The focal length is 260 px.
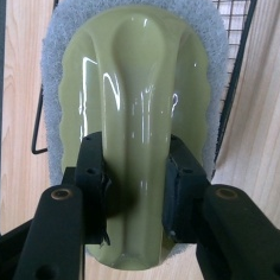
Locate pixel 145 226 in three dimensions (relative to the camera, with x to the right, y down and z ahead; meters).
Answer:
(0.002, 0.030, 0.090)

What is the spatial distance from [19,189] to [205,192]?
15.88 inches

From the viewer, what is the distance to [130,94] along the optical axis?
81 millimetres

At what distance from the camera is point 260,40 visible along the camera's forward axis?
0.251 metres

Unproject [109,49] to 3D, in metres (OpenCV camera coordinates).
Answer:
(-0.009, -0.028, 0.078)

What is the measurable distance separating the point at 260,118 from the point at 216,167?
0.211 ft

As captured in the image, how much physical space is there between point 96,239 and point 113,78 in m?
0.051

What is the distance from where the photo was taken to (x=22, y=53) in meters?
0.360

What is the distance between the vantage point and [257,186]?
27.2cm

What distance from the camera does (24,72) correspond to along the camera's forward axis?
0.363 m

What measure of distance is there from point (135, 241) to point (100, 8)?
0.086 m

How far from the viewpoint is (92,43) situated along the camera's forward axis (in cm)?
8.5

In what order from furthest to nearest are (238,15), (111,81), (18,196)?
(18,196), (238,15), (111,81)

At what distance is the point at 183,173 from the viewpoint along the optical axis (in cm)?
7.9

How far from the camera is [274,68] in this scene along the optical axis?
250 mm

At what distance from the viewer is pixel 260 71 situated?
255mm

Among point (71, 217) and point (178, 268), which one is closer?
point (71, 217)

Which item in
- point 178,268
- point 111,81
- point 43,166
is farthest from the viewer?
point 43,166

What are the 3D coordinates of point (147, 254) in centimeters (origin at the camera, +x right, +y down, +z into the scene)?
(0.2, 4.1, 9.3)

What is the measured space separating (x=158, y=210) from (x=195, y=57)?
56 millimetres

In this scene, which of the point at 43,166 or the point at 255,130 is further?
the point at 43,166

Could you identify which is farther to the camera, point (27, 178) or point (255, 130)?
point (27, 178)

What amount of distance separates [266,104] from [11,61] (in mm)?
344
